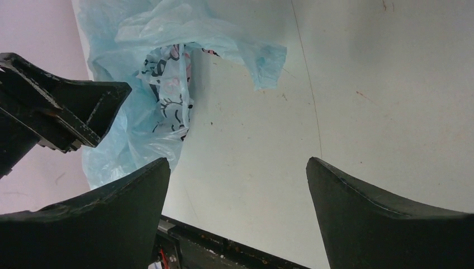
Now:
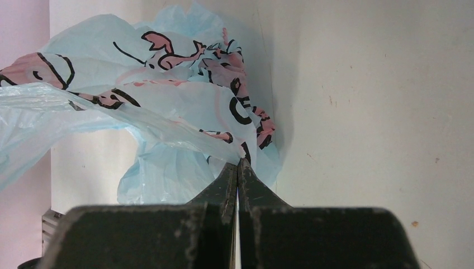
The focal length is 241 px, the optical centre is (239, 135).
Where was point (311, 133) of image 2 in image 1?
[361, 63]
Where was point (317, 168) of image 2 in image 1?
[377, 110]
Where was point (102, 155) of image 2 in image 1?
hidden
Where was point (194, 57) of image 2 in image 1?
out of view
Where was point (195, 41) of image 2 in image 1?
out of view
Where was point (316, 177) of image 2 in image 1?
[377, 123]
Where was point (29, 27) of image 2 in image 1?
[62, 32]
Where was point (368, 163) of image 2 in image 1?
[463, 87]
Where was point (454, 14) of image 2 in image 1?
out of view
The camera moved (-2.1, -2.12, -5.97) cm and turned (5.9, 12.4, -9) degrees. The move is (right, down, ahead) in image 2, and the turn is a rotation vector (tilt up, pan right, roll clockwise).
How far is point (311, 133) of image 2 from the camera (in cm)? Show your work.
In image 1: (361, 63)
Lens distortion: small
Corrected for the turn = (361, 63) rotated by (-5.9, -12.4, 9) degrees = (306, 108)
Disparity in y = 108 − 133 = -25 px
Pixels from centre = 108 − 135 = -27 px
Depth = (focal length × move down − pixels from centre × move ahead) / disparity = (241 × (-2.12) − (-27) × (-5.97)) / (-25) = (-510.92 − 161.19) / (-25) = -672.11 / (-25) = 26.9 cm
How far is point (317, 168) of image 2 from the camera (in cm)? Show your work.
In image 1: (377, 110)
Lens distortion: small
Corrected for the turn = (377, 110) rotated by (-5.9, -12.4, 9) degrees = (315, 152)
Disparity in y = 152 − 168 = -16 px
Pixels from centre = 152 − 135 = 17 px
Depth = (focal length × move down − pixels from centre × move ahead) / disparity = (241 × (-2.12) − 17 × (-5.97)) / (-16) = (-510.92 − (-101.49)) / (-16) = -409.43 / (-16) = 25.6 cm
